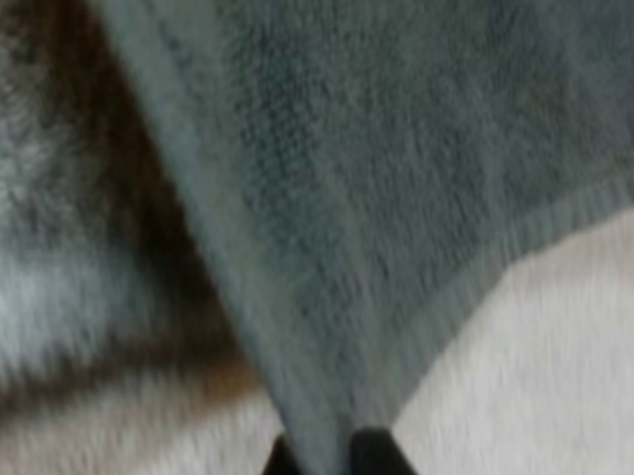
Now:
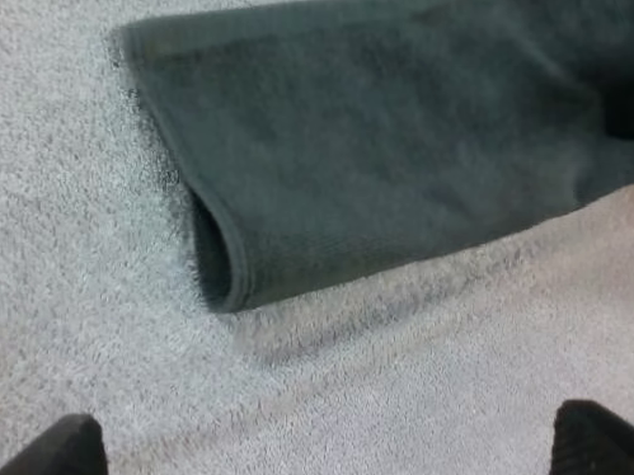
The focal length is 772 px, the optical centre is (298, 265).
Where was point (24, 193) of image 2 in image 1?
out of view
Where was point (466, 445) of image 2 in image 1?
[587, 330]
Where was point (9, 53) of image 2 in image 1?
out of view
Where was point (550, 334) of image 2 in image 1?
out of view
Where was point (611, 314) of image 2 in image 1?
out of view
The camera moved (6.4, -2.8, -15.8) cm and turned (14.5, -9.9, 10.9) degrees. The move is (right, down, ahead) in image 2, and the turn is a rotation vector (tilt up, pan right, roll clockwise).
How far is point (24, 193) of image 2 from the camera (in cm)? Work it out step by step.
Same point in image 1: out of view, so can't triangulate
Estimated depth ≈ 29.3 cm
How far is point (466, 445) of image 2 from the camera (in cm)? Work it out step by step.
Same point in image 1: (587, 330)
Lens distortion: small
Corrected for the turn = (587, 330) rotated by (-14.5, 9.9, -10.9) degrees = (799, 471)
Parallax in x = 799 - 466 = 333 px
Pixels from centre = 799 - 298 = 501 px
Depth = (focal length × move right - pixels from centre × move ahead) / parallax = (772 × 6.4 - 501 × (-15.8)) / 333 = (4940.8 - (-7915.8)) / 333 = 12856.6 / 333 = 38.6 cm
